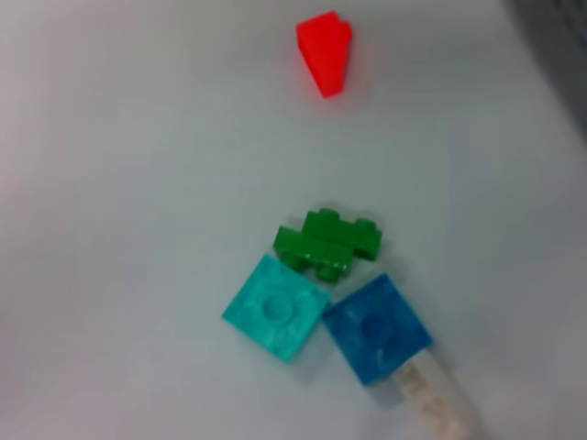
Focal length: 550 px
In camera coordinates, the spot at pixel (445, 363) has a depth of 21.2 centimetres.
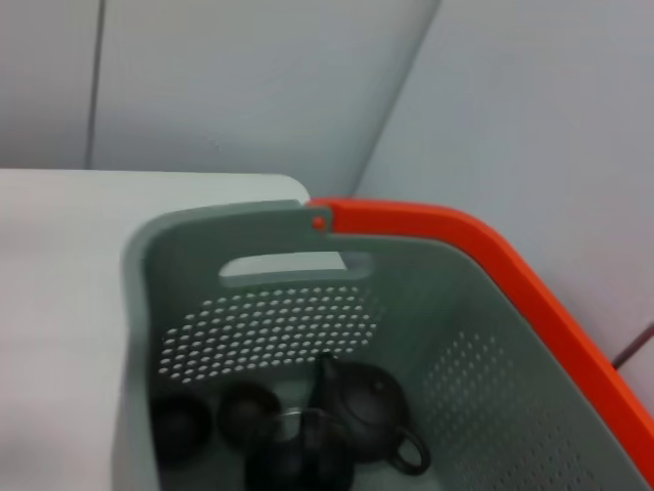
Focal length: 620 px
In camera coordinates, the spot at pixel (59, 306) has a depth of 49.9 centimetres.
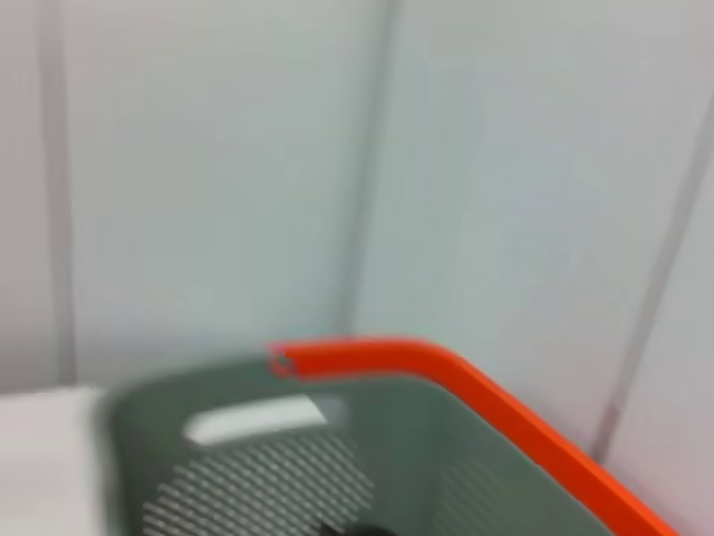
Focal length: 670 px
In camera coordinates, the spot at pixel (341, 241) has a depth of 79.5 centimetres.
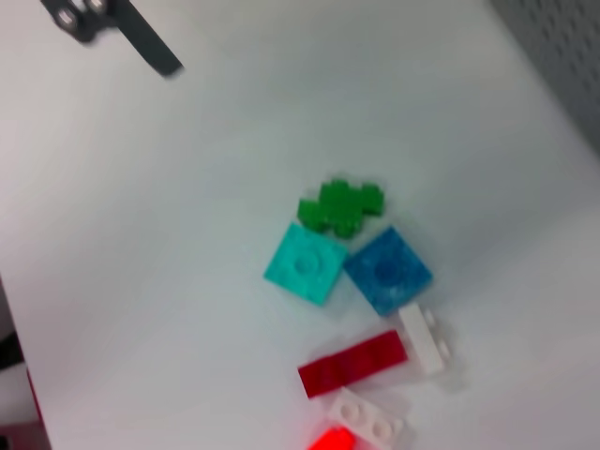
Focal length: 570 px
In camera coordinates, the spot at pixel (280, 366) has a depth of 27.0 centimetres.
